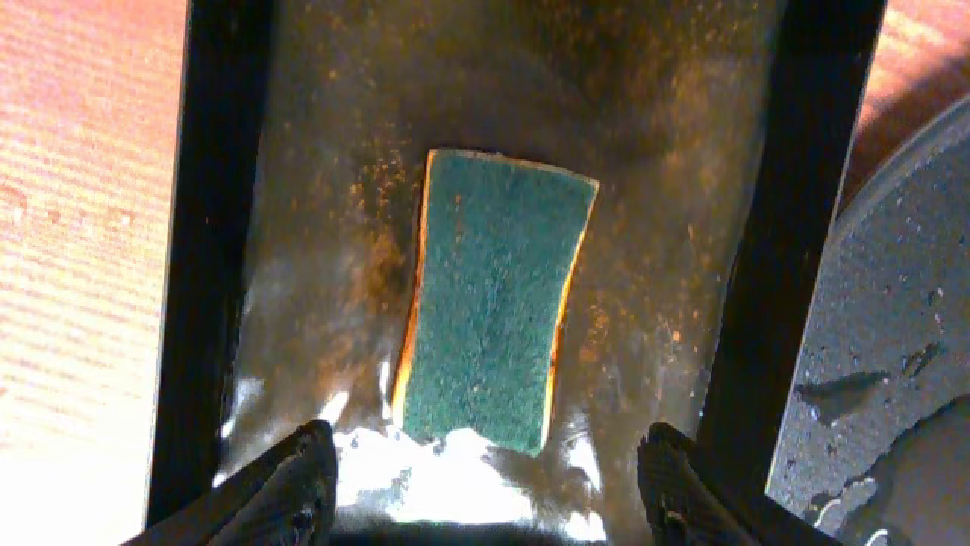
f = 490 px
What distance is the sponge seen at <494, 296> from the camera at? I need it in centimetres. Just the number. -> 14.9
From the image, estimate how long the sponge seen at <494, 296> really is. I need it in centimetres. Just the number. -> 8.5
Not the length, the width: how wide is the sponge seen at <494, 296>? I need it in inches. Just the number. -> 1.8
